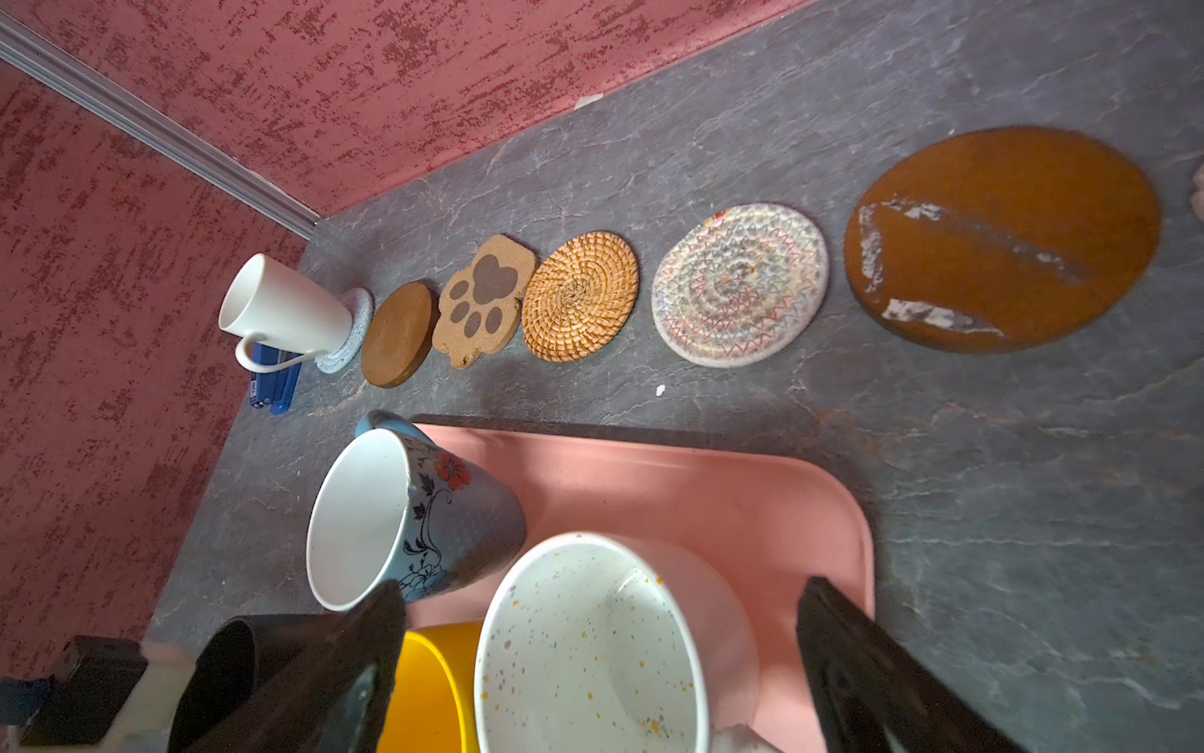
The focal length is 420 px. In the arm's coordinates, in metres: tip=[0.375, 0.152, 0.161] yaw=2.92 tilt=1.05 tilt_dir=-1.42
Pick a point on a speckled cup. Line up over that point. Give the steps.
Speckled cup: at (587, 645)
Spot straight below the gripper: (683, 604)
Gap right in the image ≈ -0.077 m
Gap up in the image ≈ -0.018 m
Image right, in the arm's axes = (cos(yaw), sin(yaw)) = (cos(2.92), sin(2.92)) = (-0.976, 0.220)
Image up, in the arm's axes = (-sin(yaw), cos(yaw)) = (-0.220, -0.976)
Move = gap right × image right + gap up × image up = -0.077 × (-0.976, 0.220) + (-0.018) × (-0.220, -0.976) = (0.079, 0.001) m
Target = tip + move = (0.375, 0.152) + (0.079, 0.001) = (0.454, 0.153) m
Length of the move = √(0.079² + 0.001²) = 0.079 m
Lined up before moving (within 0.02 m)? 0.079 ≥ 0.02, so no
